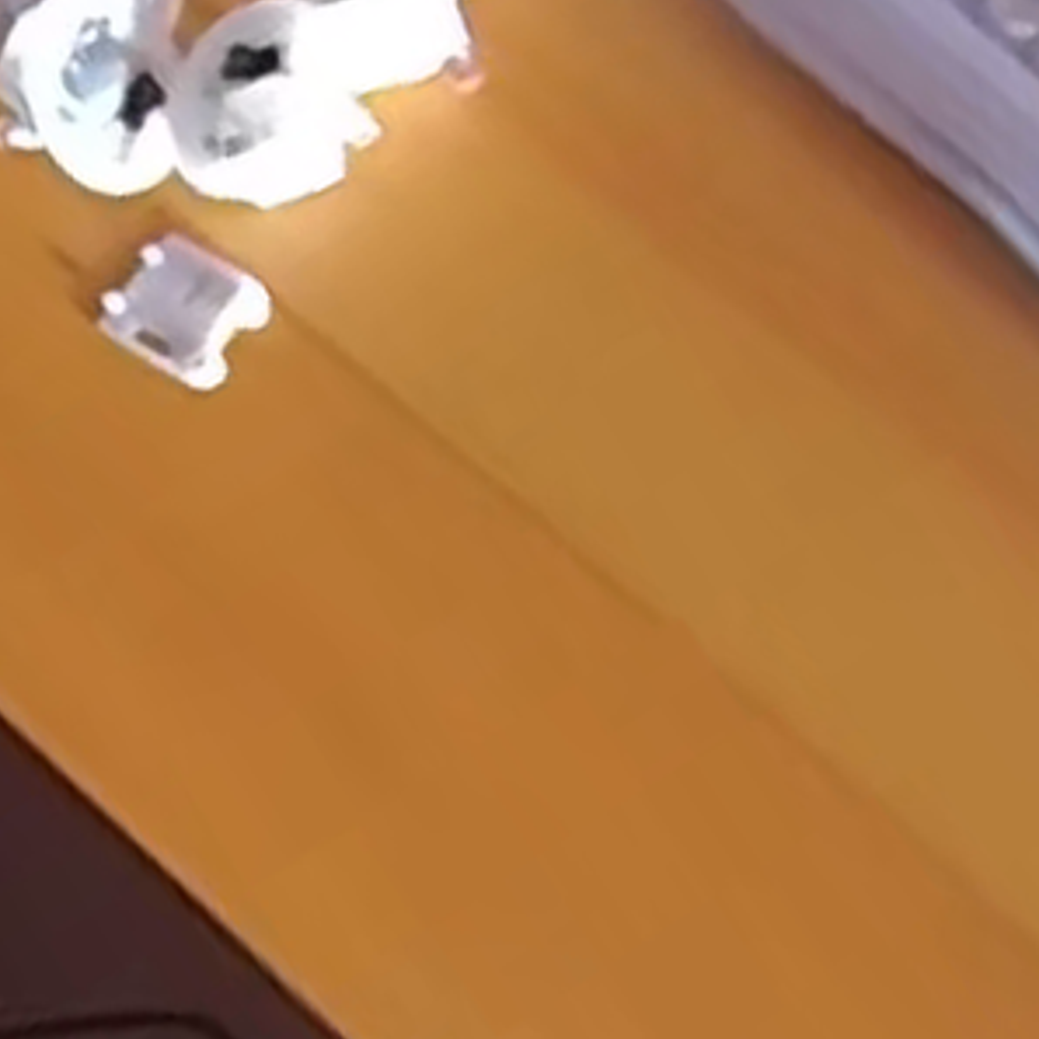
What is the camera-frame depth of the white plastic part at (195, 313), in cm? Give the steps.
Edge pixels: (100, 296), (228, 377)
Actual size across the view: about 2.4 cm
Size in the image = sqrt((228 - 100)^2 + (377 - 296)^2) = 151 px
Focal length: about 2370 px
Depth = focal length * actual size / size in the image = 2370 * 2.4 / 151 = 37.7 cm
